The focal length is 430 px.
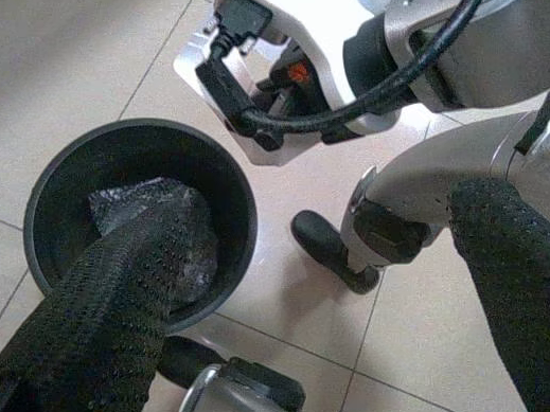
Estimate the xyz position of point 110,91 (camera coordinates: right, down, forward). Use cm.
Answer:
(-28.9, -20.2, 76.4)

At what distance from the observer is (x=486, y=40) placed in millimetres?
157

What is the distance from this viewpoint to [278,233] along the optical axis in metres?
0.778

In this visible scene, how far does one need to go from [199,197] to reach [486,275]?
0.568 meters

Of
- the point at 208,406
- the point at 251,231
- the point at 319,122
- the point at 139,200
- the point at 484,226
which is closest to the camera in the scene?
the point at 484,226

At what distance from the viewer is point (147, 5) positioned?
0.817m

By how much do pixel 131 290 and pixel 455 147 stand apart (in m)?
0.303

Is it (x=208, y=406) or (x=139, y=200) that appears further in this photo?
(x=139, y=200)

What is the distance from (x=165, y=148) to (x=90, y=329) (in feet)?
1.678

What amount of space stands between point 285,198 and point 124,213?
29.2 centimetres

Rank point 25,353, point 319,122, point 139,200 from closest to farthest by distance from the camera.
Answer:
point 25,353
point 319,122
point 139,200

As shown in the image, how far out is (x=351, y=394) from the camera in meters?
0.750

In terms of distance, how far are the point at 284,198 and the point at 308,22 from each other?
62.7 centimetres

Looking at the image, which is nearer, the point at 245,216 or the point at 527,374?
the point at 527,374

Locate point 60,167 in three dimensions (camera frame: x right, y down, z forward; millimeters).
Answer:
(-238, -42, 486)

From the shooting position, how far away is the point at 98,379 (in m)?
0.067

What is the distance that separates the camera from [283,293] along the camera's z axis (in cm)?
75.8

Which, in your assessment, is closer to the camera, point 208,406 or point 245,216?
point 208,406

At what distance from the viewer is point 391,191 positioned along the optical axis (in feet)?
1.349

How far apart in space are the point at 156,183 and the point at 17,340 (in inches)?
22.64

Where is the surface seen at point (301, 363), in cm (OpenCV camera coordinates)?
(4.6, 26.8, 74.2)

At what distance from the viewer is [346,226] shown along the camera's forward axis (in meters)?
0.508

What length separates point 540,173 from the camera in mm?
253
